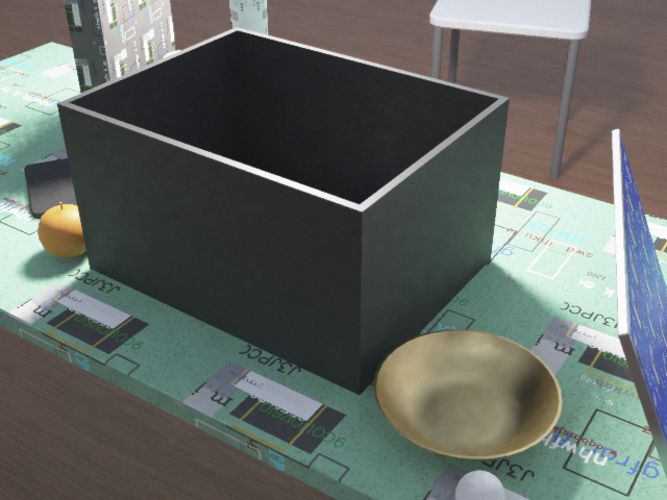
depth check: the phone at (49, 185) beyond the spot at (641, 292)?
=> yes
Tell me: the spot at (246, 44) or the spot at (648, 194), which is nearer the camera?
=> the spot at (246, 44)
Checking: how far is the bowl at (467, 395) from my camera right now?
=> 87.8 centimetres
